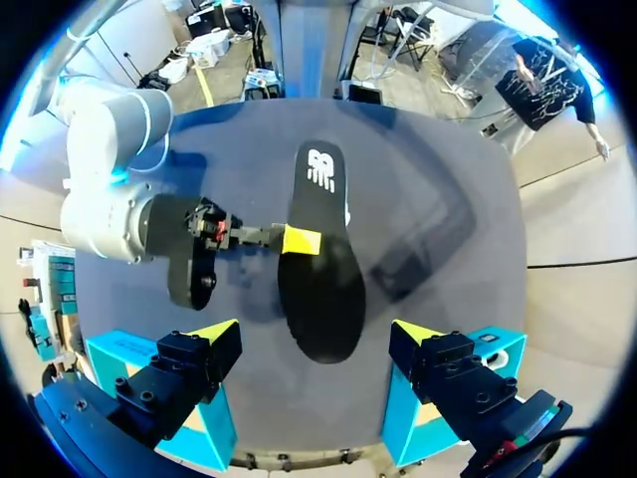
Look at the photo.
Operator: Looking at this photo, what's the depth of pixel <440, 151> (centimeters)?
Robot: ~48.0 cm
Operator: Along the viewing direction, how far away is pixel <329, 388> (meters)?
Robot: ~0.400 m
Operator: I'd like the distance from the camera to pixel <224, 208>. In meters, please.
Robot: ~0.427 m
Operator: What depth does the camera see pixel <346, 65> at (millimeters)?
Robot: ~649 mm
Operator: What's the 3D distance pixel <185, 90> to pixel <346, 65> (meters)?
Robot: ~1.641 m
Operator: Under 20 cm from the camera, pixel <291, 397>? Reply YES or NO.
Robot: NO
